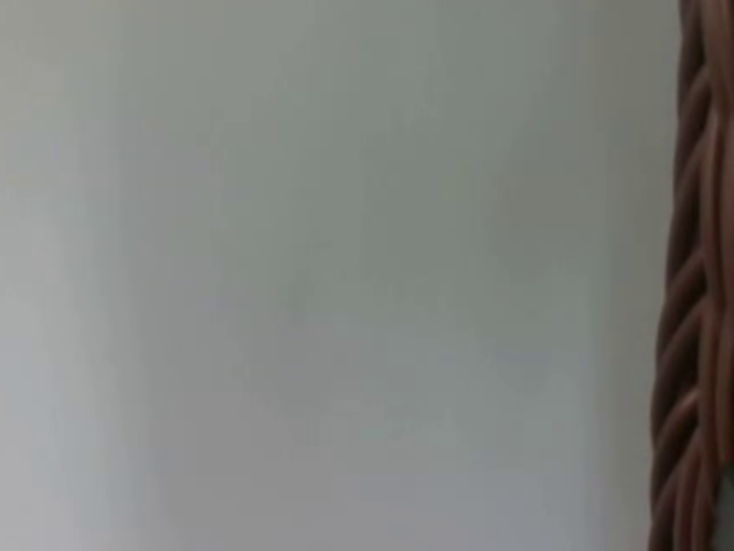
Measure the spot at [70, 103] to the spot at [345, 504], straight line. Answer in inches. 4.3 inches.
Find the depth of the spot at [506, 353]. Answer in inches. 10.0 inches.
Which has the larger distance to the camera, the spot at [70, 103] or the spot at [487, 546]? The spot at [487, 546].
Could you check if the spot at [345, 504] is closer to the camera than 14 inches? Yes.
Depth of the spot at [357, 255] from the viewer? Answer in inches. 9.2 inches.
